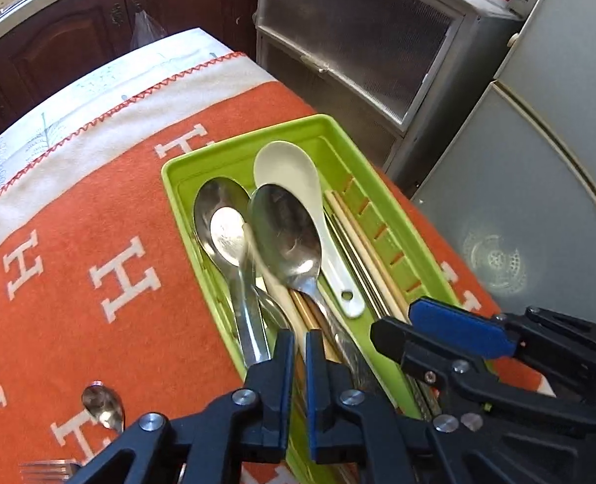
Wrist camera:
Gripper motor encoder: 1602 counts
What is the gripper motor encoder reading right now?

1602 counts

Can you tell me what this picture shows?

A black gripper reaches over a tray of spoons and chopsticks on a table covered with a patterned cloth, with household furnishings behind.

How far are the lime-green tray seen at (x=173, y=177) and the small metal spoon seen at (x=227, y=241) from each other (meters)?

0.054

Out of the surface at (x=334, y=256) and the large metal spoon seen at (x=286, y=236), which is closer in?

large metal spoon seen at (x=286, y=236)

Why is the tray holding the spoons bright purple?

It isn't purple; it's green.

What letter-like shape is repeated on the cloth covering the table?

A letter H

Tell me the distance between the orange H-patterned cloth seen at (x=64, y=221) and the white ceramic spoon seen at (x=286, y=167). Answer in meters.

0.188

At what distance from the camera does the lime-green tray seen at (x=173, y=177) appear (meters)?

0.176

